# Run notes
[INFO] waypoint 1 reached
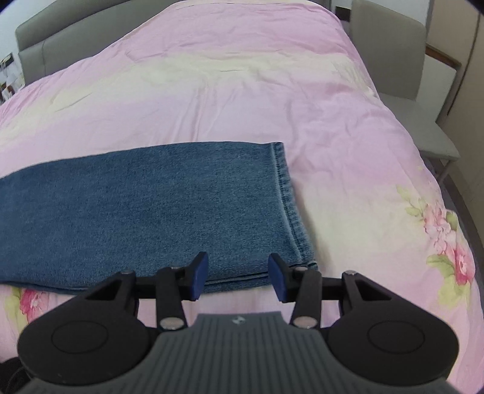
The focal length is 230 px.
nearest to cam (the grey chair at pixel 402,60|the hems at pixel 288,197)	the hems
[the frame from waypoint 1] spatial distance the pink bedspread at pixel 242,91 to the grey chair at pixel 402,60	85.1 centimetres
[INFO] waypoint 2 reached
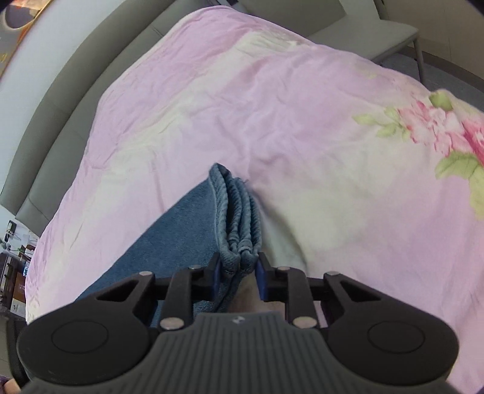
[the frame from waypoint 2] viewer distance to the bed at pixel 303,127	26.4 centimetres
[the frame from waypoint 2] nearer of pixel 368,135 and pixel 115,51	pixel 368,135
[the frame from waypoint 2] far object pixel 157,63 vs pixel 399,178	pixel 157,63
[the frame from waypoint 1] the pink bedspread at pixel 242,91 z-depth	40.5 centimetres
